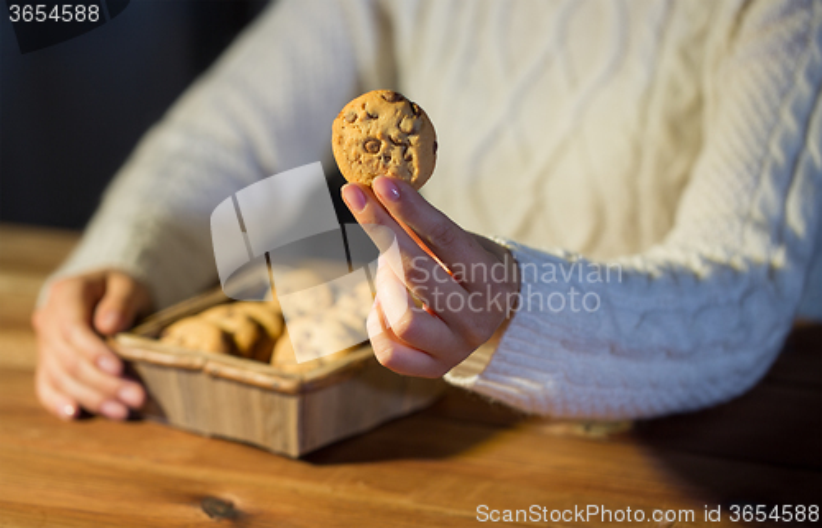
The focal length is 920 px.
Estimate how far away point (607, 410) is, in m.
0.665
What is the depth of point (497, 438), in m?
0.686
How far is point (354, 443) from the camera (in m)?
0.678
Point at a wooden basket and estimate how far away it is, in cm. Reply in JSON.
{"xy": [263, 389], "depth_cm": 63.0}
